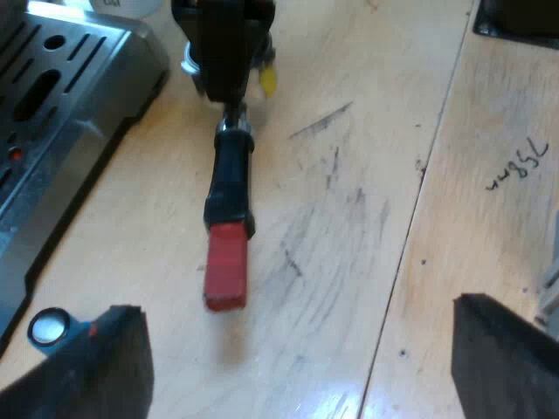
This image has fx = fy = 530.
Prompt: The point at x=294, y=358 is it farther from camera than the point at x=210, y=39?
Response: yes

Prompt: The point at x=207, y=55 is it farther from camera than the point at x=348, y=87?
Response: no

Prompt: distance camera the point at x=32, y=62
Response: 43.0 centimetres

